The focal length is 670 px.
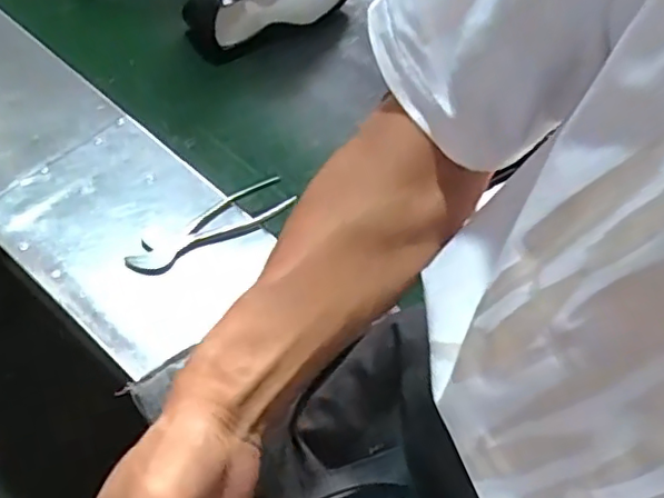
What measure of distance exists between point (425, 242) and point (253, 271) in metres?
0.326

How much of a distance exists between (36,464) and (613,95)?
1.241 m

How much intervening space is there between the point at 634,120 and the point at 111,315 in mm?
495

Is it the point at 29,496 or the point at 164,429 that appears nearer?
the point at 164,429

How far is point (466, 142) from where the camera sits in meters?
0.390

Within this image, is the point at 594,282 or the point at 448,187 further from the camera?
the point at 448,187

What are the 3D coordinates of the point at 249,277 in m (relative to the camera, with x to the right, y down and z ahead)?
(-0.089, 0.030, 0.698)

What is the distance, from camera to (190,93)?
881 mm

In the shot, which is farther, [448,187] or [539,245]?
[448,187]

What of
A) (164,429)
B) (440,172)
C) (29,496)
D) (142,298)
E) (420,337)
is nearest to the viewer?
(164,429)

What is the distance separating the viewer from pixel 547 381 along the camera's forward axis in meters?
0.306

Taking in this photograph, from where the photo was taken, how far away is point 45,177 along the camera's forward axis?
2.362 ft

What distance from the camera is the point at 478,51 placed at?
0.359 metres

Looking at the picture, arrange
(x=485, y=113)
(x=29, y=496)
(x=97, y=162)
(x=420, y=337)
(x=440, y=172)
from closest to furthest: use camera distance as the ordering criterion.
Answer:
1. (x=485, y=113)
2. (x=440, y=172)
3. (x=420, y=337)
4. (x=97, y=162)
5. (x=29, y=496)

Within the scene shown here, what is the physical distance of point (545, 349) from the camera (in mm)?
304

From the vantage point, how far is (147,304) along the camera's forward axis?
64.9cm

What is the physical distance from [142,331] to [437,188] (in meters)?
0.352

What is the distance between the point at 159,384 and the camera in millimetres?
590

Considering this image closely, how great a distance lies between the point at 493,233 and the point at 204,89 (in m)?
0.595

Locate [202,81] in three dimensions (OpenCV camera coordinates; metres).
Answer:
(-0.177, -0.225, 0.896)

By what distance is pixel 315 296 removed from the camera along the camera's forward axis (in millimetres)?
375

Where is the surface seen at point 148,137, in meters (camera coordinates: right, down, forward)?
(-0.220, -0.132, 0.778)

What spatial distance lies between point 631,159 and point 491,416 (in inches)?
5.35
